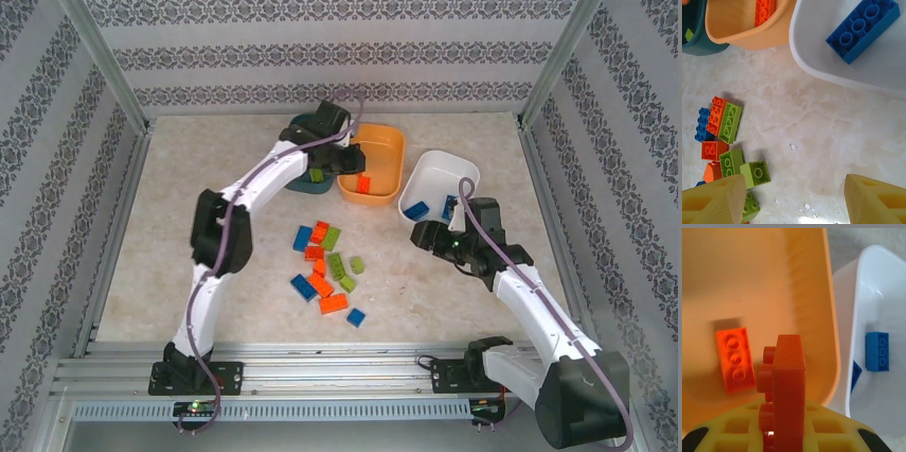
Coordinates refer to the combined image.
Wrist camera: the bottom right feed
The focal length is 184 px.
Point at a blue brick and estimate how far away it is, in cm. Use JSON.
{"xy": [877, 351], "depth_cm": 29.1}
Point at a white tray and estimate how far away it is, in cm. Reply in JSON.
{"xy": [896, 284], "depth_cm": 30.7}
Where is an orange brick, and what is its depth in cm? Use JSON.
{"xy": [788, 363], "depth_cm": 5.4}
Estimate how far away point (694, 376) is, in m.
0.181
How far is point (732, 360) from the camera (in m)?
0.190
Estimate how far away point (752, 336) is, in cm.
21.1
